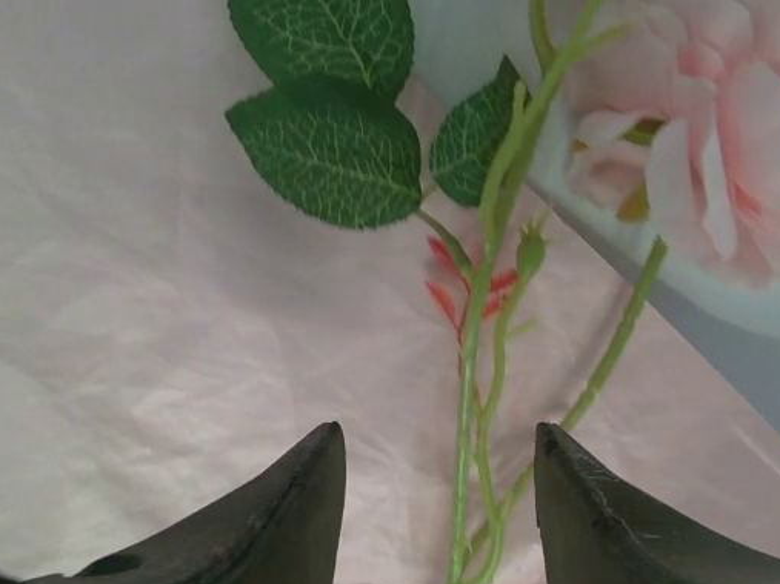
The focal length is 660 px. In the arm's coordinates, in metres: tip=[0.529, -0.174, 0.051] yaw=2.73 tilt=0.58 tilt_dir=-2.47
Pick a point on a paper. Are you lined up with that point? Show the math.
Paper: pixel (85, 326)
Going straight down, the gripper lands at: (404, 384)
Gap right in the picture ≈ -0.074 m
Gap up in the picture ≈ 0.023 m
Picture right, in the arm's axes = (cos(yaw), sin(yaw)) = (cos(2.73), sin(2.73)) = (-0.916, 0.400)
Picture up, in the arm's axes = (-sin(yaw), cos(yaw)) = (-0.400, -0.916)
Move = gap right × picture right + gap up × picture up = -0.074 × (-0.916, 0.400) + 0.023 × (-0.400, -0.916) = (0.059, -0.051) m
New position = tip + move = (0.529, -0.174) + (0.059, -0.051) = (0.588, -0.225) m
Distance to move = √(0.059² + (-0.051)²) = 0.078 m
Lined up (within 0.02 m)? 0.078 ≥ 0.02, so no
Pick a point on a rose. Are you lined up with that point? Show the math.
Rose: pixel (733, 103)
Going straight down, the gripper lands at: (404, 384)
Gap right in the picture ≈ 0.055 m
Gap up in the picture ≈ 0.070 m
Picture right, in the arm's axes = (cos(yaw), sin(yaw)) = (cos(2.73), sin(2.73)) = (-0.916, 0.400)
Picture up, in the arm's axes = (-sin(yaw), cos(yaw)) = (-0.400, -0.916)
Move = gap right × picture right + gap up × picture up = 0.055 × (-0.916, 0.400) + 0.070 × (-0.400, -0.916) = (-0.078, -0.042) m
New position = tip + move = (0.529, -0.174) + (-0.078, -0.042) = (0.451, -0.216) m
Distance to move = √((-0.078)² + (-0.042)²) = 0.089 m
Lined up (within 0.02 m)? 0.089 ≥ 0.02, so no
